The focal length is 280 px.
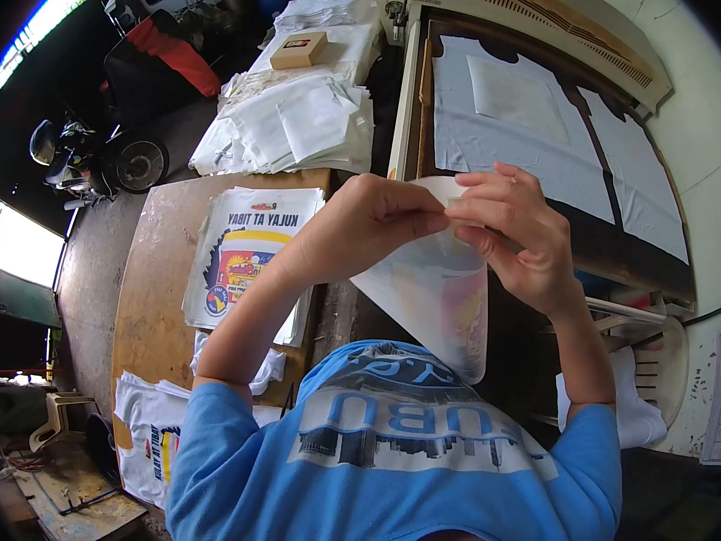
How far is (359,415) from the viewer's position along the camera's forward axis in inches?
9.05

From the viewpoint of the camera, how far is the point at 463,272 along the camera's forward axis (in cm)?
23.4

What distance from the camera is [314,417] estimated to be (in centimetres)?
22.8

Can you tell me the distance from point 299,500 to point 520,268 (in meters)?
0.23

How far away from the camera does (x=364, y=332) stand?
4.311ft

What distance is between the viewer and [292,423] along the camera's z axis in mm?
220

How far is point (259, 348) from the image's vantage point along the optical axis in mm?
280

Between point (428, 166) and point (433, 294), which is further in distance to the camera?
point (428, 166)

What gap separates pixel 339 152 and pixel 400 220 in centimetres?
65.9

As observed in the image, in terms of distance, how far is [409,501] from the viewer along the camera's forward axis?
0.461 feet

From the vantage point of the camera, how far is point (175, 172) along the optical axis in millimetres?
1955

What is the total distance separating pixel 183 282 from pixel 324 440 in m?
0.73

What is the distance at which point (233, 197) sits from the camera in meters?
0.75

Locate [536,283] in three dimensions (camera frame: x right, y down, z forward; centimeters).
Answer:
(13.0, 0.8, 17.5)

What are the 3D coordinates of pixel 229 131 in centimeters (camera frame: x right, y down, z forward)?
(-47.7, -51.5, 84.4)

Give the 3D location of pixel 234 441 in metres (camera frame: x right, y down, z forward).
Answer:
(-0.104, 0.137, 0.178)

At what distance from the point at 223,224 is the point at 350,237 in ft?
2.21

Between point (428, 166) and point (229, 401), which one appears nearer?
point (229, 401)

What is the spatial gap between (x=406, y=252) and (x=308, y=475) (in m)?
0.20

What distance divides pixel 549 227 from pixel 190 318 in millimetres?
783
